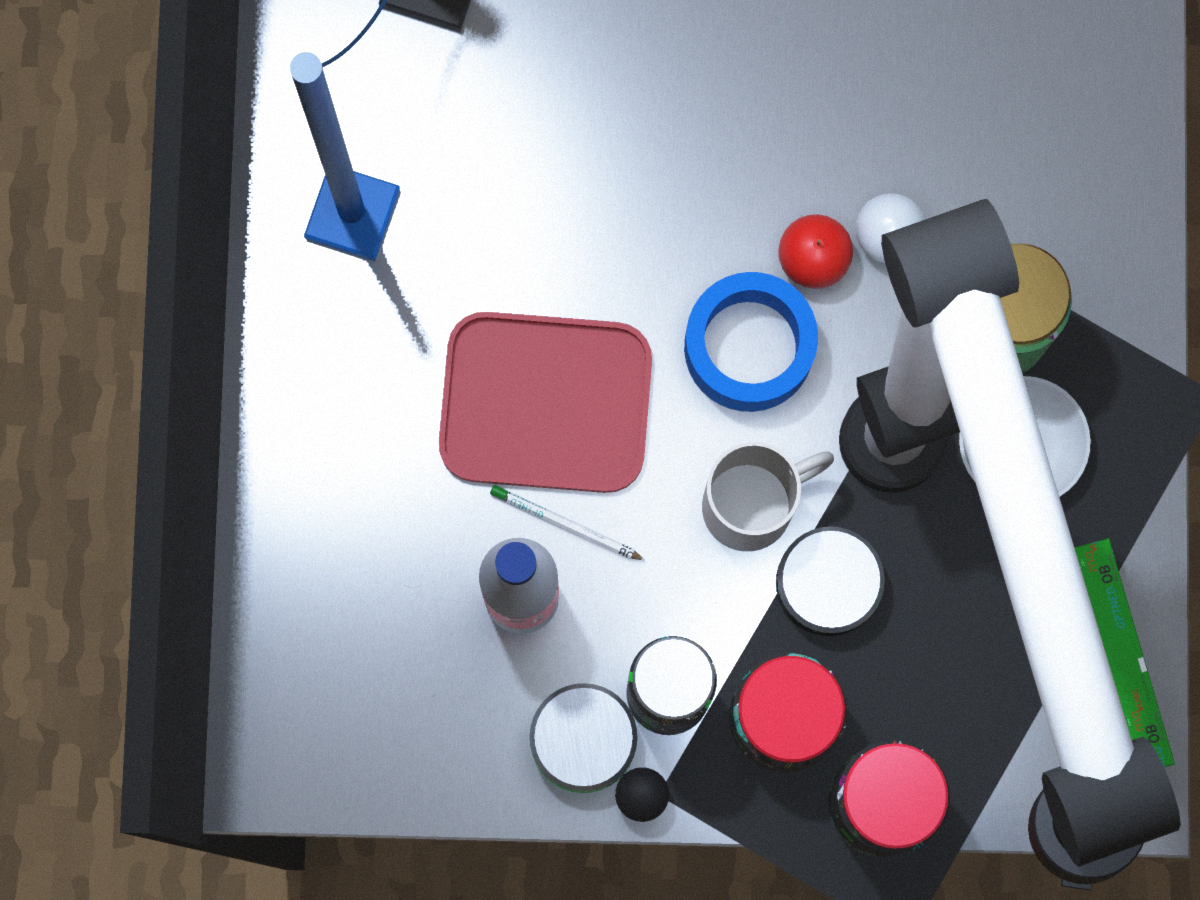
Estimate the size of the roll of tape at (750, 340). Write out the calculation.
True size ≈ 11.2 cm
Edge pixels: (728, 407), (772, 275)
Size in the image = √((772 - 728)² + (407 - 275)²) = 139 px
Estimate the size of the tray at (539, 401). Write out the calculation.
True size ≈ 16.6 cm
Edge pixels: (443, 393), (647, 410)
Size in the image = √((647 - 443)² + (410 - 393)²) = 205 px
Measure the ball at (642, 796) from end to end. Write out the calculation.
True size ≈ 4.2 cm
Edge pixels: (642, 767), (642, 821)
Size in the image = 821 - 767 = 54 px
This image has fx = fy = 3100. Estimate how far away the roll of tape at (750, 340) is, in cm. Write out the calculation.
Depth = focal length · true size / size in the image = 3100 · 11.2 / 139 = 249.8 cm
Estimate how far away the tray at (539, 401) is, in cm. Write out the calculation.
Depth = focal length · true size / size in the image = 3100 · 16.6 / 205 = 251.0 cm
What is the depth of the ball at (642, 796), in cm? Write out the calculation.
Depth = focal length · true size / size in the image = 3100 · 4.2 / 54 = 241.1 cm
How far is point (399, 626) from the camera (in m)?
2.48
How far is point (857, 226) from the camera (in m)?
2.50
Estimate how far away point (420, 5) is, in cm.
254.9
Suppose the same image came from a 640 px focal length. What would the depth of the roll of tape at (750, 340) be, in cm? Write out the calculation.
Depth = focal length · true size / size in the image = 640 · 11.2 / 139 = 51.6 cm
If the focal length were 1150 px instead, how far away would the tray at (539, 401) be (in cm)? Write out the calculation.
Depth = focal length · true size / size in the image = 1150 · 16.6 / 205 = 93.1 cm
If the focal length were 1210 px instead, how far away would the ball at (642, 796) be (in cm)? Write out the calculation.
Depth = focal length · true size / size in the image = 1210 · 4.2 / 54 = 94.1 cm
